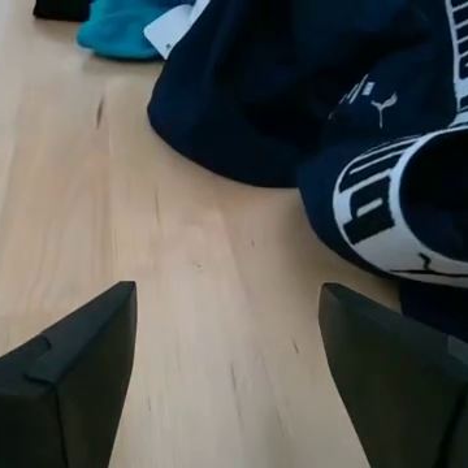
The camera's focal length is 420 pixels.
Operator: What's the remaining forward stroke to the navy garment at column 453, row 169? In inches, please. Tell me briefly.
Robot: About 2.1in along the axis.
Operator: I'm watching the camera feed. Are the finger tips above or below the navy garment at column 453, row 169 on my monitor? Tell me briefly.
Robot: In the image, the finger tips are below the navy garment at column 453, row 169.
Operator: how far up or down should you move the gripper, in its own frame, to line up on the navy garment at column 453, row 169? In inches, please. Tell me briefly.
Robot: Target offset 1.0in up.
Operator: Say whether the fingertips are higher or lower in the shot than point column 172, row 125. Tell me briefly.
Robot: The fingertips are lower in the shot.
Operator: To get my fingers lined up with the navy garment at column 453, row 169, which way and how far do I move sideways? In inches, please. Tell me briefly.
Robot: 3.3in to the right.
